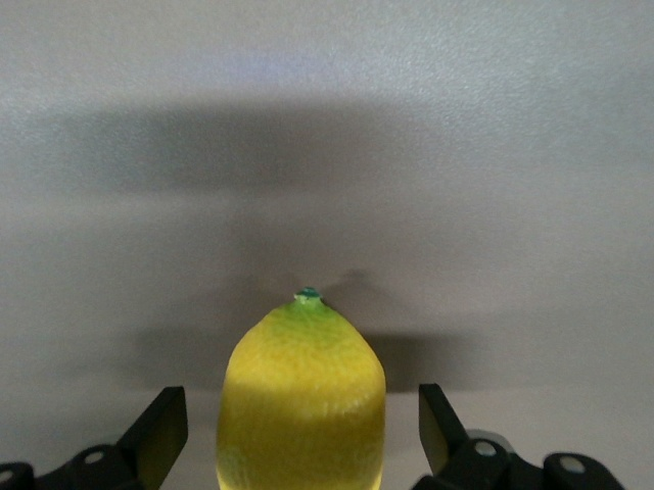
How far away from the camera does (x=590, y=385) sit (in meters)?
0.17

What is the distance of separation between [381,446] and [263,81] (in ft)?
0.43

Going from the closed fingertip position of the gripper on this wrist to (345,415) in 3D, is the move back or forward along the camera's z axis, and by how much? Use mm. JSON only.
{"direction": "back", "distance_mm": 45}

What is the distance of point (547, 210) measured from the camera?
145 mm

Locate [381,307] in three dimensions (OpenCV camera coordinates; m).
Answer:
(0.021, 0.025, 0.160)

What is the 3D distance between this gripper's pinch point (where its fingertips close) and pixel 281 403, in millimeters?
48

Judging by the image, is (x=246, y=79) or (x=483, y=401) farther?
(x=483, y=401)

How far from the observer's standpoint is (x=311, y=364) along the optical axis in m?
0.12

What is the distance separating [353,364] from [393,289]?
0.04 m

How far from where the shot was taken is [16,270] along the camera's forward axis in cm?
16.2

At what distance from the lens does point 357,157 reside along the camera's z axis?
0.14 metres

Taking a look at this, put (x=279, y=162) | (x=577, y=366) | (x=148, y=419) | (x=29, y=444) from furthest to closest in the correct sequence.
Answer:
(x=29, y=444)
(x=577, y=366)
(x=279, y=162)
(x=148, y=419)

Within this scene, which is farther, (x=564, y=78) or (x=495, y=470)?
(x=564, y=78)

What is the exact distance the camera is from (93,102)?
0.14 metres

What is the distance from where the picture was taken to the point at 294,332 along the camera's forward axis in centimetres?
13.3

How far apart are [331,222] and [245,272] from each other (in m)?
0.04

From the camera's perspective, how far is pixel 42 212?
0.505ft

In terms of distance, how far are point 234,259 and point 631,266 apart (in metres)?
0.15

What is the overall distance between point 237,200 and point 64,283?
0.274 feet

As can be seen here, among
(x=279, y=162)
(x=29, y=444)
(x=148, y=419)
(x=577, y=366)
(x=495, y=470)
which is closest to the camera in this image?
(x=495, y=470)

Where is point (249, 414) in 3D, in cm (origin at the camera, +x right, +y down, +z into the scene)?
(-2.4, 5.1, 12.0)

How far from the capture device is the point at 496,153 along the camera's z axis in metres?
0.14

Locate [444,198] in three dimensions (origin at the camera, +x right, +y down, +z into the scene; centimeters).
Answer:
(4.2, -1.8, 14.5)

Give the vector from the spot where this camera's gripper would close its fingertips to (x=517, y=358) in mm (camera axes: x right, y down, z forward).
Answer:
(90, -12, 1)

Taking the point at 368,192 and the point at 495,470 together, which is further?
the point at 368,192

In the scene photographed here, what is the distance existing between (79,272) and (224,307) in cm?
6.1

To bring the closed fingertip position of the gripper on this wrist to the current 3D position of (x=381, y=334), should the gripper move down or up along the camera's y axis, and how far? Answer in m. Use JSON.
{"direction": "up", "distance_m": 0.023}
